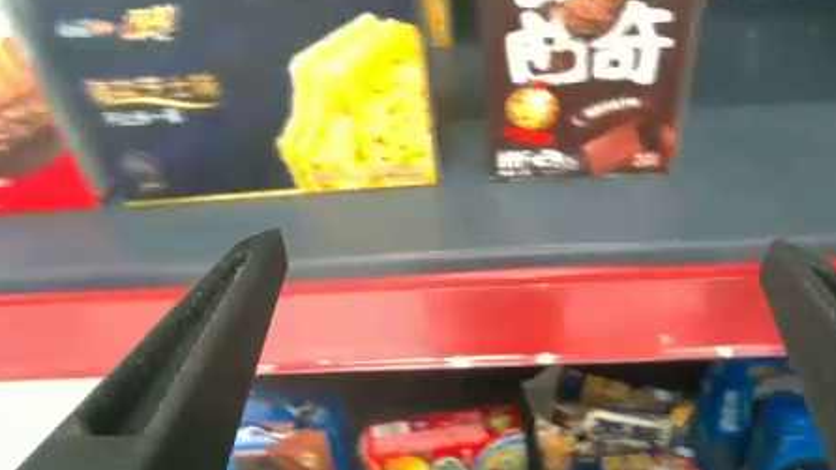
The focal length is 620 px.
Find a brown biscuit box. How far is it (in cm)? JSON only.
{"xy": [589, 10], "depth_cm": 25.4}
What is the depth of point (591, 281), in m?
0.257
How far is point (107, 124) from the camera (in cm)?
28.8
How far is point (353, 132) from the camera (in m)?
0.290
